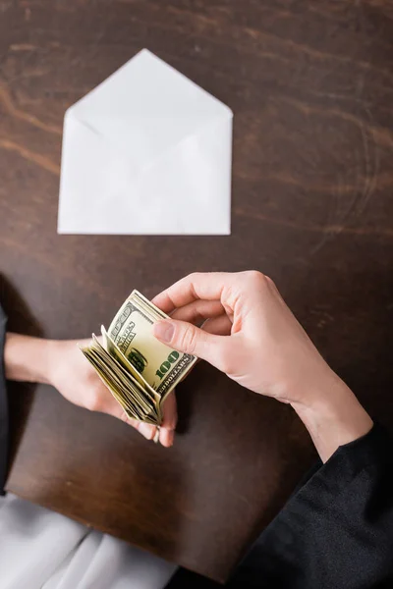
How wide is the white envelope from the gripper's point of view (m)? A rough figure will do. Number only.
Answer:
0.18
